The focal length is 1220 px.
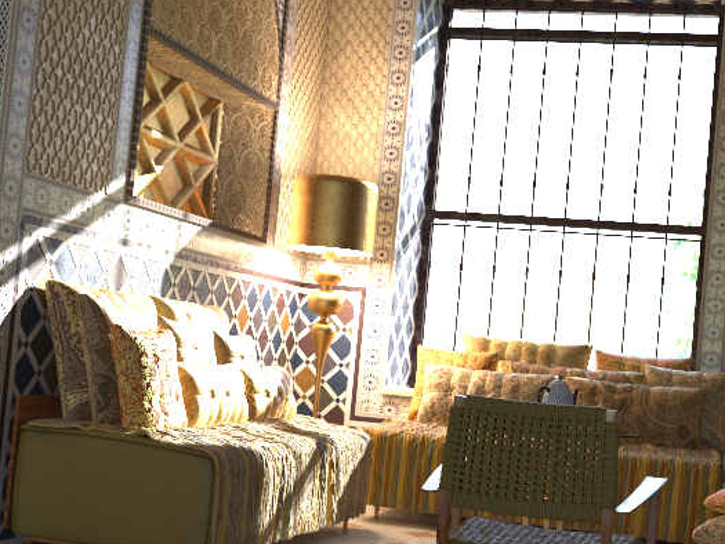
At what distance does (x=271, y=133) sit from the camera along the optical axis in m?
10.6

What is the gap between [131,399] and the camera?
7001mm

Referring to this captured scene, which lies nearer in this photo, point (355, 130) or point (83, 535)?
point (83, 535)

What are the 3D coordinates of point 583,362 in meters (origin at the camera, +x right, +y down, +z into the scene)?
(1.93, 0.79, 10.55)

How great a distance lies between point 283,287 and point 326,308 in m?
0.71

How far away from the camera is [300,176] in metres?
10.6

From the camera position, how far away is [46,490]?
6954 millimetres

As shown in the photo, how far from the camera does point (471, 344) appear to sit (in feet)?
35.4

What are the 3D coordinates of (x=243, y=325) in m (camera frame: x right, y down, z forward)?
(-0.98, 0.44, 10.26)

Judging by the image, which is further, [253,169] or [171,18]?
[253,169]

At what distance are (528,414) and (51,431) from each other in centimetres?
352

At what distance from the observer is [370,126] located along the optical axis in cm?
1151

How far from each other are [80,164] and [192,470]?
7.00ft

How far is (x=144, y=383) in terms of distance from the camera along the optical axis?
7.06 meters

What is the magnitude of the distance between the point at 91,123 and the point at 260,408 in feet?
7.35

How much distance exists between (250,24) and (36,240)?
11.1 ft

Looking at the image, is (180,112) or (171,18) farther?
(180,112)

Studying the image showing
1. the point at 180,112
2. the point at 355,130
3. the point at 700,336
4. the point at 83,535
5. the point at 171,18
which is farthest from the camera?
the point at 355,130

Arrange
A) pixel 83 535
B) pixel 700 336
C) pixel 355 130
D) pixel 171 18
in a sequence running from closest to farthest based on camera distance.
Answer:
1. pixel 83 535
2. pixel 171 18
3. pixel 700 336
4. pixel 355 130

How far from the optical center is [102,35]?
784 cm

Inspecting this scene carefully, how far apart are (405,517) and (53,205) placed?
4258 mm

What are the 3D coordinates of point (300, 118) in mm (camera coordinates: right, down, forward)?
(-551, -1384, 11167)

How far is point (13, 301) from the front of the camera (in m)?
7.08
